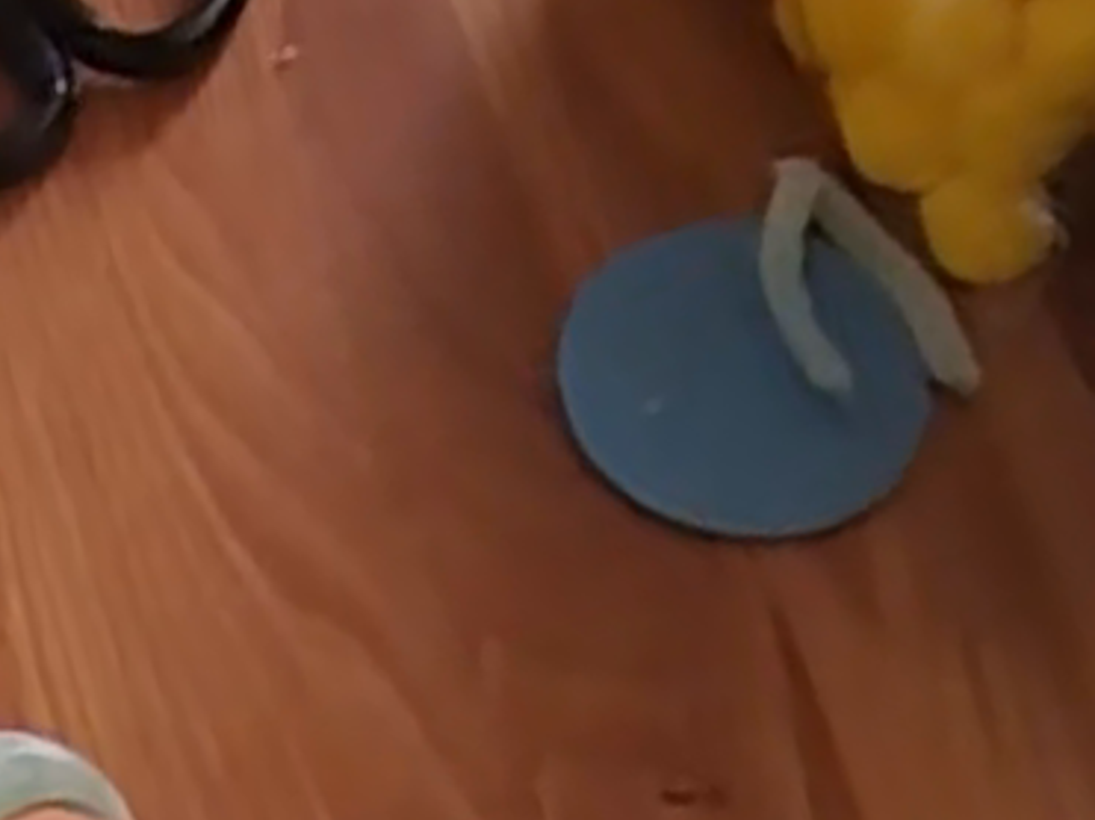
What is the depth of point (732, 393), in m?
0.339
